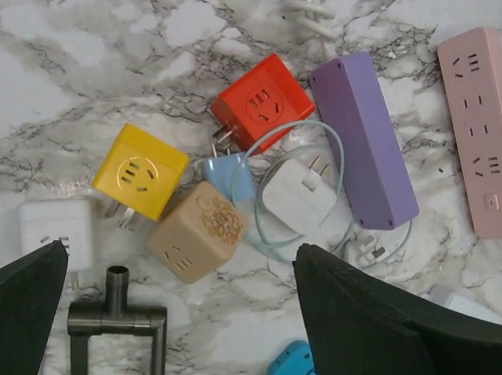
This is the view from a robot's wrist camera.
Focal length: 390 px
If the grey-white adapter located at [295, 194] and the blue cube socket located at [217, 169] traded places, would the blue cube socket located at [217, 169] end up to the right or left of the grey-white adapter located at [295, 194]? right
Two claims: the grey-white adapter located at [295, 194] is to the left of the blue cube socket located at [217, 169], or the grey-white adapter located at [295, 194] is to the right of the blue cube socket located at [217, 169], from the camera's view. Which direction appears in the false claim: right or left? left
